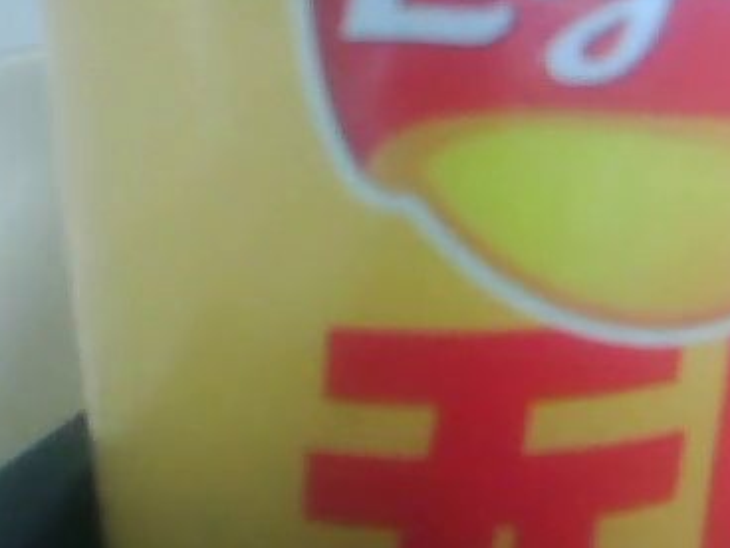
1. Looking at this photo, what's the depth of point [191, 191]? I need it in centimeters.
6.6 centimeters.
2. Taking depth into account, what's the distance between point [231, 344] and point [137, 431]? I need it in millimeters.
15 millimeters.
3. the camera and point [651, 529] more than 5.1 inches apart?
No.
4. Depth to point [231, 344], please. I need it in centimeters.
6.9 centimeters.
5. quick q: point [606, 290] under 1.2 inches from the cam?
No.
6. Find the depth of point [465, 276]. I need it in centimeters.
6.3 centimeters.
